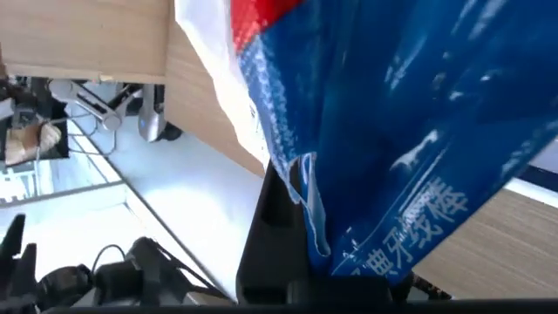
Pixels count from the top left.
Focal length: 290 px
From the lens, the spot at pixel 149,174 is about 2.24 m away.
From the lens, the spot at pixel 116,235 is about 2.23 m away.
Along the camera's viewing axis, the spot at pixel 201,154 is 1.77 m out.
Of the spot at pixel 482,224 and the spot at pixel 89,238, the one nearer the lens is the spot at pixel 482,224.
The distance between the camera and the spot at pixel 172,174 comes out to 2.02 m.
